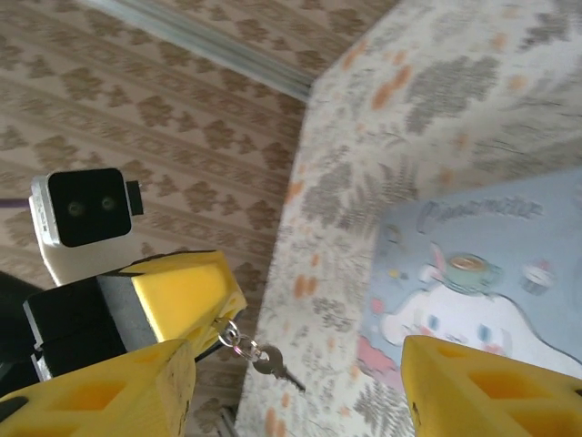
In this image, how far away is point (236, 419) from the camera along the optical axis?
26.26 inches

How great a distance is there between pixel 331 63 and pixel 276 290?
49.4cm

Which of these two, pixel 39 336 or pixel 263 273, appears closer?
pixel 39 336

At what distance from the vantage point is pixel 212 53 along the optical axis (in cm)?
76.4

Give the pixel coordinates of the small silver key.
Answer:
(269, 362)

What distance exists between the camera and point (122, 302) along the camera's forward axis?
162mm

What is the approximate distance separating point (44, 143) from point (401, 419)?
71.2cm

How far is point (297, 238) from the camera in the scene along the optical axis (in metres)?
0.620

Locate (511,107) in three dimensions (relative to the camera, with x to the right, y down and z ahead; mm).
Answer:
(182, -92, 294)

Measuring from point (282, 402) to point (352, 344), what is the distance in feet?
0.598

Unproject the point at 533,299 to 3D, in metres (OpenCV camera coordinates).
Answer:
(0.112, 0.038, 0.164)

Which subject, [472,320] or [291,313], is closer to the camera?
[472,320]

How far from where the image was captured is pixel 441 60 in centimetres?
39.4

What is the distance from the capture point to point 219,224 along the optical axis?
0.755m

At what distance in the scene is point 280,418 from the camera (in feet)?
1.636

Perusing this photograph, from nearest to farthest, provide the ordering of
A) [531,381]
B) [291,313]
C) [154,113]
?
[531,381] → [291,313] → [154,113]

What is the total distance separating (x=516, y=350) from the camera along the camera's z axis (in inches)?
6.46

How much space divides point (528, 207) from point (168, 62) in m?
0.749
